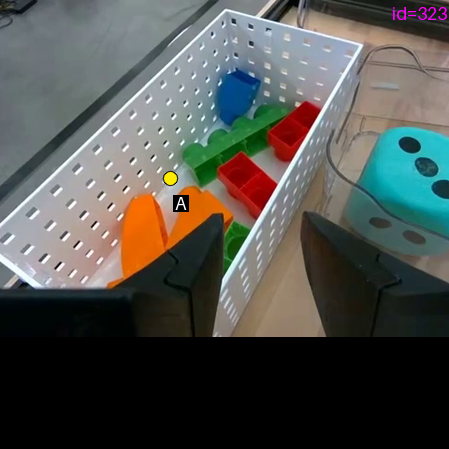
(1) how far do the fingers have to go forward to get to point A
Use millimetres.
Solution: 212
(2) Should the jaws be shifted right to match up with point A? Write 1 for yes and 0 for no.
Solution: 0
